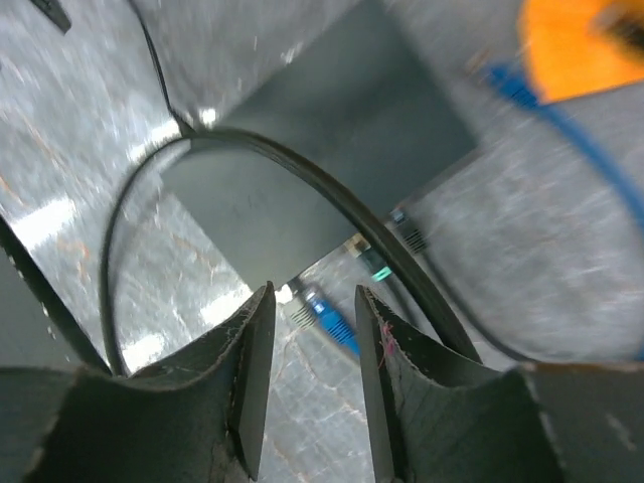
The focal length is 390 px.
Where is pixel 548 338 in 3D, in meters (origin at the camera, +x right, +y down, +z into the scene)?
(0.149, 0.063, 0.254)

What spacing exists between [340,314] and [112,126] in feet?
0.642

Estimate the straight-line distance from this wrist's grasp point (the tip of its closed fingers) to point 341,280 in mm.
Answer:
114

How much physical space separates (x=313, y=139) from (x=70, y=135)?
169 millimetres

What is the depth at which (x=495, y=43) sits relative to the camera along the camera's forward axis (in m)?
0.222

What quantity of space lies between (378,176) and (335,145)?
30 millimetres

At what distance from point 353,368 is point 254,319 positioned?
0.598 feet

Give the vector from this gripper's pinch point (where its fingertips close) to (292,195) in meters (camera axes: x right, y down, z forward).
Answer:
(-0.014, -0.048, 0.079)

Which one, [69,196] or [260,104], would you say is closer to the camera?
[260,104]

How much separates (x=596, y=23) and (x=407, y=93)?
0.347 ft

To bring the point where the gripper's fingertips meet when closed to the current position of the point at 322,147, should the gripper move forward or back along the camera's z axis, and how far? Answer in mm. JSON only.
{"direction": "forward", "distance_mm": 71}

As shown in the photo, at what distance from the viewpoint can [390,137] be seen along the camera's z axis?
0.706 feet

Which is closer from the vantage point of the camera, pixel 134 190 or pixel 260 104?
pixel 260 104

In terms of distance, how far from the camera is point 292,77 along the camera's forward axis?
21.4 cm

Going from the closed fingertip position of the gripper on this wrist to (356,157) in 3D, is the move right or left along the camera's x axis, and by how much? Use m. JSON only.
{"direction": "right", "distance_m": 0.022}

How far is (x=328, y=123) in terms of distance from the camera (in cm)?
21.7

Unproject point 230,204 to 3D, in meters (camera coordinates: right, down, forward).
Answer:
(-0.053, -0.022, 0.232)

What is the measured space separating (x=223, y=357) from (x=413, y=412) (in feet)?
0.134

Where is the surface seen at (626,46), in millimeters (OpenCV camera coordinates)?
(163, -104, 208)

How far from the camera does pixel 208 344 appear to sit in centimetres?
9.2

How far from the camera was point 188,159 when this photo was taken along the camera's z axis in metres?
0.229

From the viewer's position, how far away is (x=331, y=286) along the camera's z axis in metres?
0.263

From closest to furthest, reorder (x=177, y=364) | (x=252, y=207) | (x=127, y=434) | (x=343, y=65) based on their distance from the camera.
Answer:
1. (x=127, y=434)
2. (x=177, y=364)
3. (x=343, y=65)
4. (x=252, y=207)

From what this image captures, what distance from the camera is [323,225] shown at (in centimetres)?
23.1

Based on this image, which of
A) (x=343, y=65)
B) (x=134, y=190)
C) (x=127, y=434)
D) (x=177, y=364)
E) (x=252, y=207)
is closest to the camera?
(x=127, y=434)

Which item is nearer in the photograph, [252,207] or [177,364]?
[177,364]

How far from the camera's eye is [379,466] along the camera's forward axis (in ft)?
0.321
